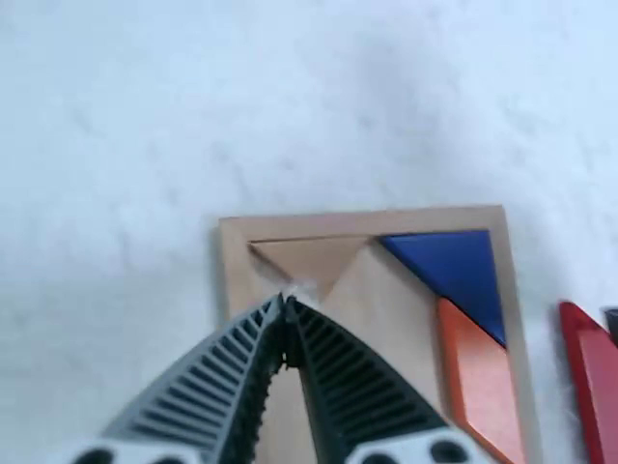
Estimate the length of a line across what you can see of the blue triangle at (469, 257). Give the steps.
Real size ≈ 3.4 cm
Opposite edges: (439, 295), (488, 234)
Size in the image = √((488 − 439)² + (295 − 234)²) = 78 px
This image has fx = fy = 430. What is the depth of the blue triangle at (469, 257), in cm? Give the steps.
Depth = focal length × real size ÷ size in the image = 430 × 3.4 ÷ 78 = 18.7 cm
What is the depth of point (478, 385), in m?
0.17
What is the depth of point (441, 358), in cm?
17.9
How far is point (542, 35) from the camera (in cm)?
21.3
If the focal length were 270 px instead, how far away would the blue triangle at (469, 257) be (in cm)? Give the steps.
Depth = focal length × real size ÷ size in the image = 270 × 3.4 ÷ 78 = 11.8 cm
